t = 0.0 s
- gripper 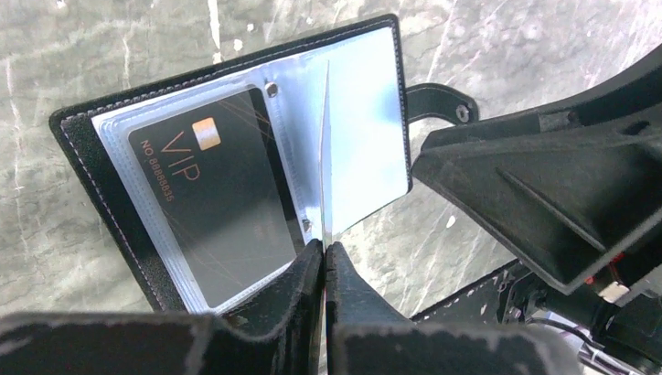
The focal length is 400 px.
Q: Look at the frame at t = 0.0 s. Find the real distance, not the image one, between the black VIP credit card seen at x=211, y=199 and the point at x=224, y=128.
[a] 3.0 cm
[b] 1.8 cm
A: a
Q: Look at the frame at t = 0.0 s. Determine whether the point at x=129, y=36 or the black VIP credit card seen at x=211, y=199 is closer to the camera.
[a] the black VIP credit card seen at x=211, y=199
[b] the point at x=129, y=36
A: b
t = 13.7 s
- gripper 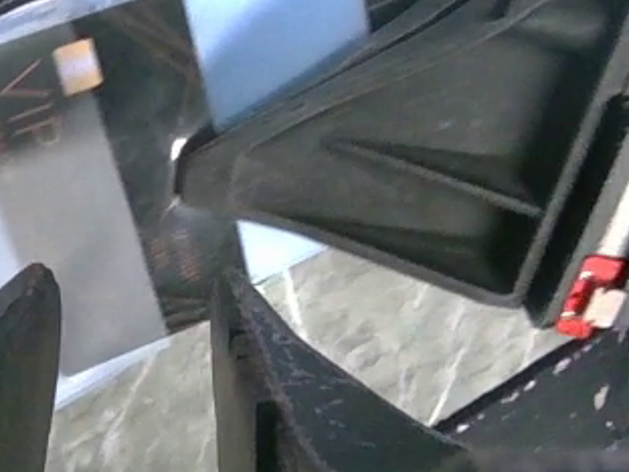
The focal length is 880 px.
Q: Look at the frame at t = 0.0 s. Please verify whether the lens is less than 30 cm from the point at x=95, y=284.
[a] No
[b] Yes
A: b
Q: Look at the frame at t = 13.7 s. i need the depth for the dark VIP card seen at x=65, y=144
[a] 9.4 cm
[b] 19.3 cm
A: b
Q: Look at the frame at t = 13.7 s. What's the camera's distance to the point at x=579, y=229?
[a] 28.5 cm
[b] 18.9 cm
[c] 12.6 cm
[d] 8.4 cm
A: b
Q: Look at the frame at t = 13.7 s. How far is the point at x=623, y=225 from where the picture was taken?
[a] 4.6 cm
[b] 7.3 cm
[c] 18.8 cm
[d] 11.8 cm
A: c
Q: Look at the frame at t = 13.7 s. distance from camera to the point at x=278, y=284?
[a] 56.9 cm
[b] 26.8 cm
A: b
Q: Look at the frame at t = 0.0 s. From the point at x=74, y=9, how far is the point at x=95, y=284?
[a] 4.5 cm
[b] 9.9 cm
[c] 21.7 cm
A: b
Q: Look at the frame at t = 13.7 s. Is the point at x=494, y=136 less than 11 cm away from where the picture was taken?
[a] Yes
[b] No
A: b
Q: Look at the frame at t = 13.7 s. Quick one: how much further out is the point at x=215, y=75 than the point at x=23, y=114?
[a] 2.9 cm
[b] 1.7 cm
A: a
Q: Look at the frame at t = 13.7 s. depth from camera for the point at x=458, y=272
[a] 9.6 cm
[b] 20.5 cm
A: b
